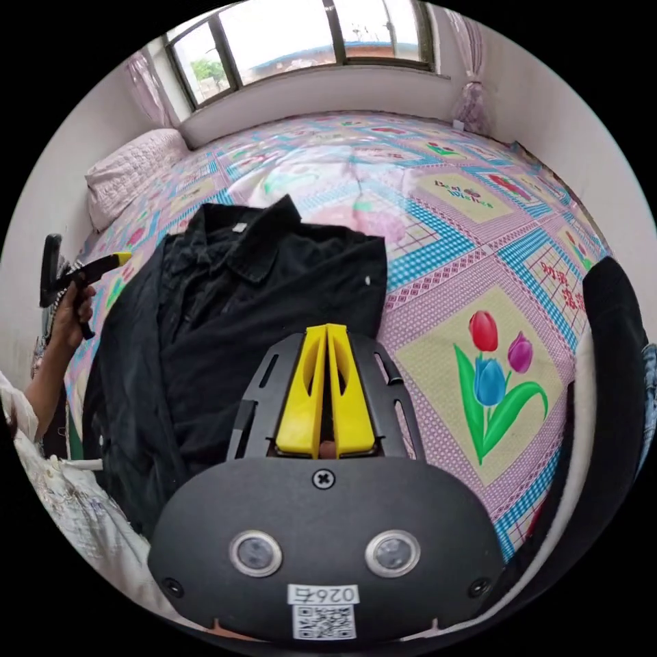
**Question:** When you look at this picture and think about how far things are from the camera, which would you say is nearer, the point at 169,323 or the point at 363,478?
**Answer:** the point at 363,478

**Question:** When you look at this picture and think about how far things are from the camera, which would you say is nearer, the point at 212,438 or the point at 286,482?
**Answer:** the point at 286,482

**Question:** Quick one: depth of the point at 467,432?
**Answer:** ~167 millimeters

**Question:** Now find how far the point at 286,482 is from the point at 467,432.
**Answer:** ~220 millimeters

**Question:** For this image, determine the depth of the point at 491,387.
**Answer:** ~179 millimeters

**Question:** How far would I have to move to get from the point at 423,349 to the point at 363,478 in a straight line?
**Answer:** ~196 millimeters

**Question:** depth from camera for the point at 423,349
**Answer:** ~212 millimeters

